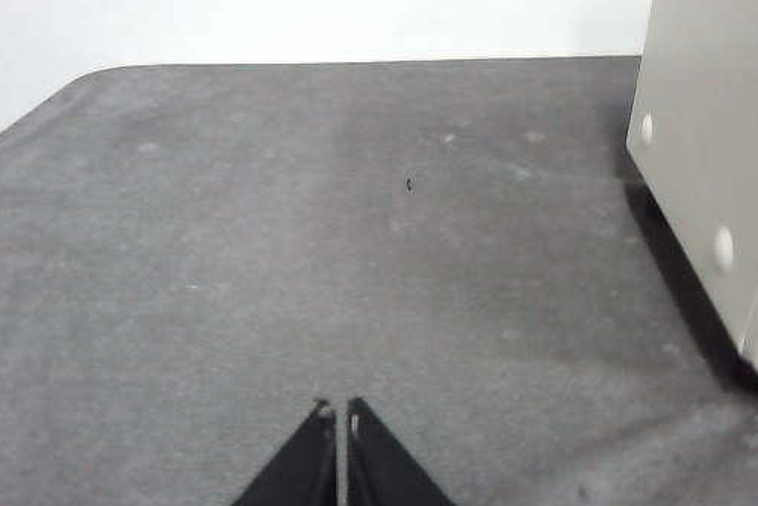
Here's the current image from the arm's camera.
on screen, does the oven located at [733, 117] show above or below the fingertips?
above
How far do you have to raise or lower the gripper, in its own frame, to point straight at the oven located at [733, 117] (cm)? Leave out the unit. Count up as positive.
2.6
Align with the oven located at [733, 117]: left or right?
right
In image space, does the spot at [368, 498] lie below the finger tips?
yes
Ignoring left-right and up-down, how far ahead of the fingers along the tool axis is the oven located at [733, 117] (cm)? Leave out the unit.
17.3
